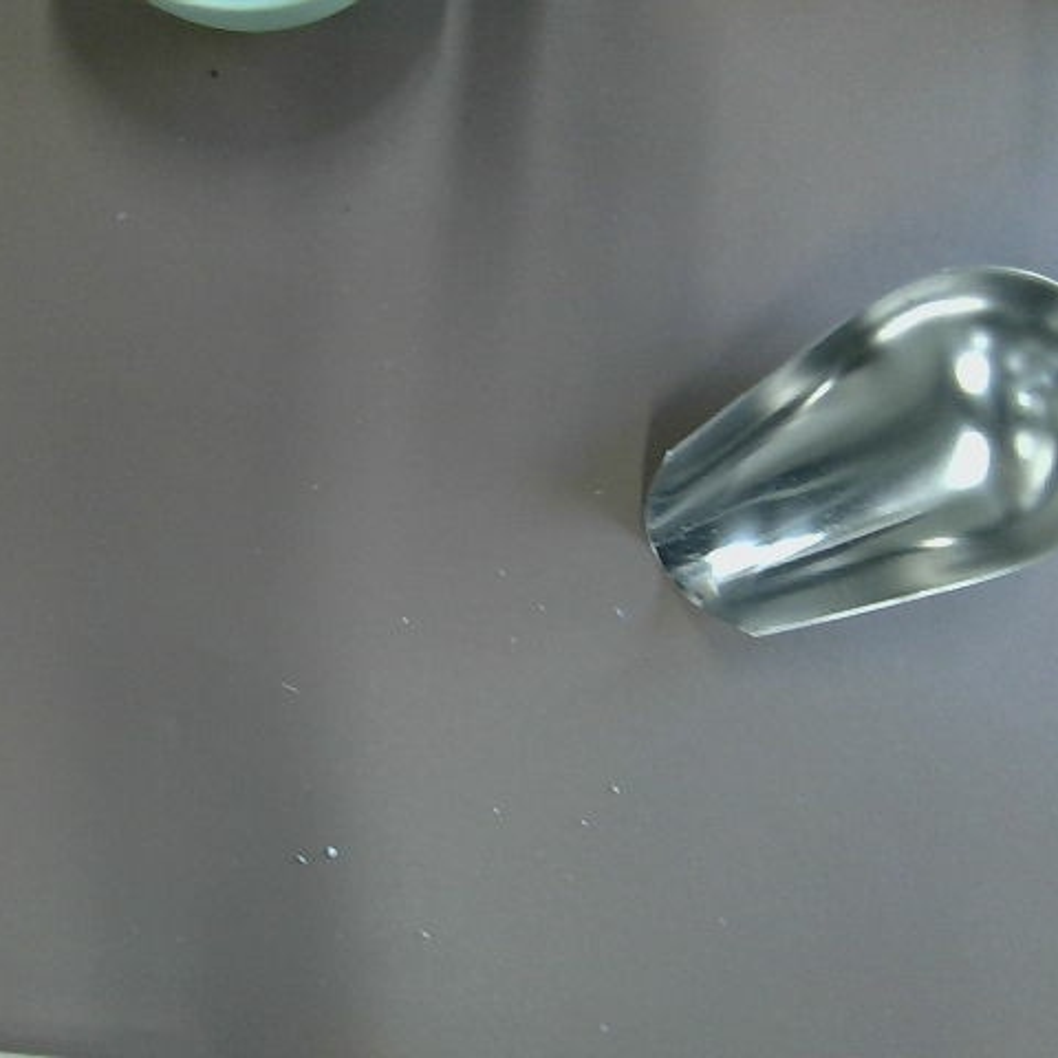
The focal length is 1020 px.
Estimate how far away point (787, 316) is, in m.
0.354
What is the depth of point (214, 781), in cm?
35.9
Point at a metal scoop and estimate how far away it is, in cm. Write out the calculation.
Location: (882, 452)
Endpoints: (822, 338), (971, 585)
Apparent span = sqrt((971 - 822)**2 + (585 - 338)**2) = 288 px
Physical span ~ 9.6 cm
Depth = focal length * physical span / apparent span = 1020 * 9.6 / 288 = 34.0 cm
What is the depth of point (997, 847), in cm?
36.2
